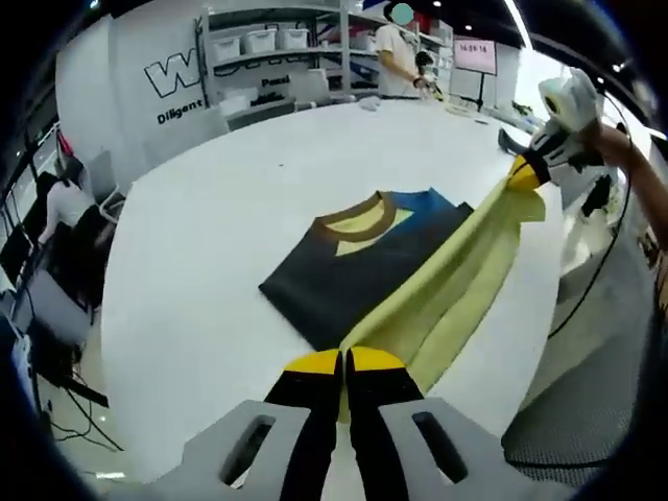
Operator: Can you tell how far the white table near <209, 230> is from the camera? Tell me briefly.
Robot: Around 12.9 inches.
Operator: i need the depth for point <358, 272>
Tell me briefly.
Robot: Estimated at 9.9 inches.
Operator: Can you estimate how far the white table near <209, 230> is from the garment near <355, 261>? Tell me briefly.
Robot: Approximately 9.9 inches.
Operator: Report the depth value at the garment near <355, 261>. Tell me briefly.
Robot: The camera is 10.4 inches from the garment near <355, 261>.
